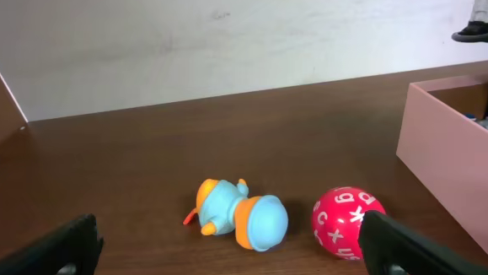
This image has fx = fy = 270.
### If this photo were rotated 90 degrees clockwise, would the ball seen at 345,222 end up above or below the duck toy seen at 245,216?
below

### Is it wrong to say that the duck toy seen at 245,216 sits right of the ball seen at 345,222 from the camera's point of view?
yes

